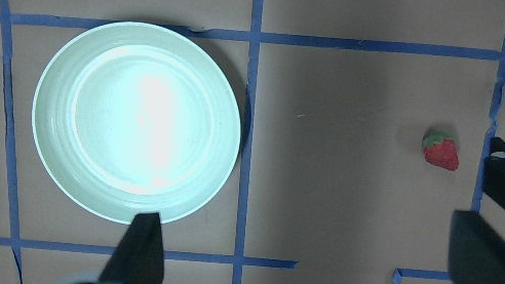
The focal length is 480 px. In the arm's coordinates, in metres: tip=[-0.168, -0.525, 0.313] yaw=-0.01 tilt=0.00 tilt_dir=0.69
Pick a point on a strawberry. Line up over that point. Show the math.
Strawberry: at (438, 145)
Spot straight below the gripper: (288, 84)
Error right in the image ≈ 0.139 m
Error up in the image ≈ -0.055 m
Image right, in the arm's axes = (cos(yaw), sin(yaw)) = (cos(-0.01), sin(-0.01)) = (1.000, -0.010)
Image up, in the arm's axes = (-sin(yaw), cos(yaw)) = (0.010, 1.000)
Move = error right * image right + error up * image up = 0.139 * (1.000, -0.010) + (-0.055) * (0.010, 1.000) = (0.138, -0.056) m
Target = tip + move = (-0.168, -0.525) + (0.138, -0.056) = (-0.030, -0.581) m
Distance to move = sqrt(0.138^2 + (-0.056)^2) = 0.149 m
Lined up to begin with (within 0.02 m)? 0.149 >= 0.02, so no
